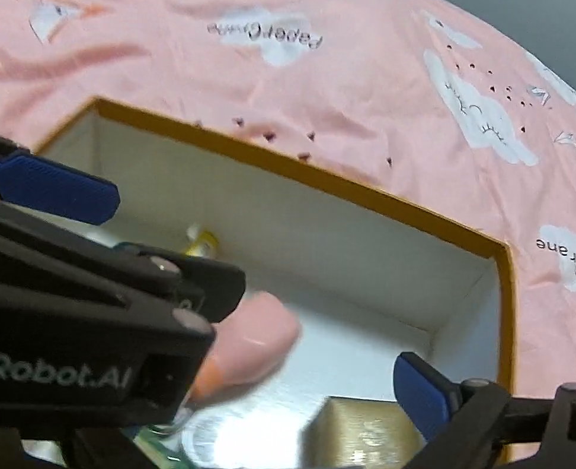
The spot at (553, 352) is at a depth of 29.8 cm.
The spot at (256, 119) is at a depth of 42.6 cm.
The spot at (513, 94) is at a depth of 75.2 cm.
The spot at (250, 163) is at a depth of 27.9 cm.
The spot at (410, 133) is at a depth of 52.1 cm.
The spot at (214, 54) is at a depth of 54.0 cm.
